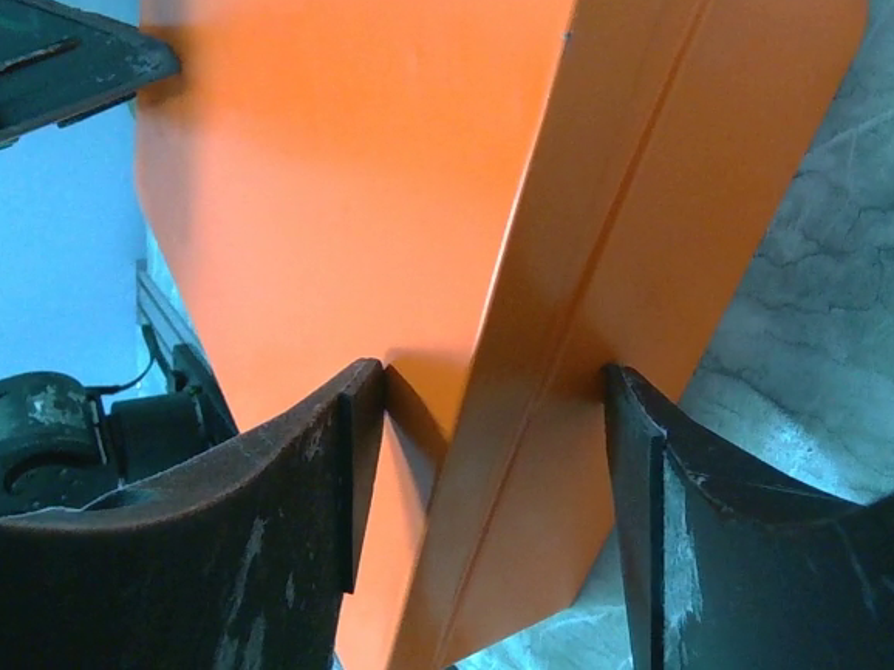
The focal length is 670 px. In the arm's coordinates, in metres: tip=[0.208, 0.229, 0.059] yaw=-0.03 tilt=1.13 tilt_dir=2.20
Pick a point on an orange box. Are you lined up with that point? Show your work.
Orange box: pixel (474, 135)
Going straight down, the gripper lands at: (645, 357)
Gap right in the picture ~ 0.023 m (measured in the arm's xy plane; from this camera angle, the point appears left of the landing spot)
Gap up in the picture ~ 0.049 m
Picture right, in the arm's axes = (cos(yaw), sin(yaw)) = (cos(-0.03), sin(-0.03)) = (1.000, -0.030)
Picture up, in the arm's axes = (-sin(yaw), cos(yaw)) = (0.030, 1.000)
Move = gap right * picture right + gap up * picture up = 0.023 * (1.000, -0.030) + 0.049 * (0.030, 1.000) = (0.024, 0.048) m
Target = tip + move = (0.208, 0.229) + (0.024, 0.048) = (0.232, 0.277) m
Distance to move = sqrt(0.024**2 + 0.048**2) = 0.054 m
Lined up (within 0.02 m)? 0.054 >= 0.02, so no
